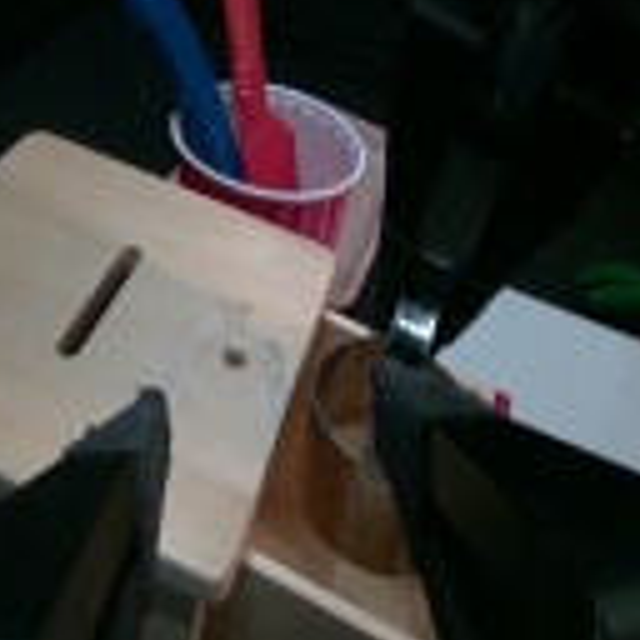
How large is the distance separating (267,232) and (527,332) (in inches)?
9.54

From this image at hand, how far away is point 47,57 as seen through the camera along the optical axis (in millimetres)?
622

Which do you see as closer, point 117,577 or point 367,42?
point 117,577

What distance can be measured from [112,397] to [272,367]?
0.186 ft

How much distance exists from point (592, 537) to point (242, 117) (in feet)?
1.106

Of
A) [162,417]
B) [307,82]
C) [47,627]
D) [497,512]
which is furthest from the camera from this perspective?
[307,82]

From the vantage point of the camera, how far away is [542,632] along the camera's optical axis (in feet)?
0.288

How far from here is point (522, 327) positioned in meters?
0.514

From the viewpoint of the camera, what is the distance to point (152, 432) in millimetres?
128

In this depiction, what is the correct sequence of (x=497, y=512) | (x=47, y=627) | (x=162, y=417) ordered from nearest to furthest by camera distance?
(x=47, y=627) < (x=497, y=512) < (x=162, y=417)

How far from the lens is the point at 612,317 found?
21.46 inches

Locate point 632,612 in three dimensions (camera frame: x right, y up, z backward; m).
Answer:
(0.029, -0.020, -0.076)

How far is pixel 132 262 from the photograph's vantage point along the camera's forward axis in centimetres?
30.0

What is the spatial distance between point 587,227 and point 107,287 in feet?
1.439

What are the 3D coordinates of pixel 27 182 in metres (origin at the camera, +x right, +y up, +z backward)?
(-0.120, 0.042, -0.309)

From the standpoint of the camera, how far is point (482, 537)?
10.2 cm

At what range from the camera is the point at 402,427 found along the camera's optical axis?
13.2cm

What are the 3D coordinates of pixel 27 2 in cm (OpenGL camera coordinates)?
(-24.6, 20.0, -63.2)

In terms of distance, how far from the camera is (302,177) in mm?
427

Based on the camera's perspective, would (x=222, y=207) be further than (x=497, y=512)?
Yes

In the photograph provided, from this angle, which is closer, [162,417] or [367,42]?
[162,417]

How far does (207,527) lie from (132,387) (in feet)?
0.160

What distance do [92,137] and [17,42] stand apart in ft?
0.380
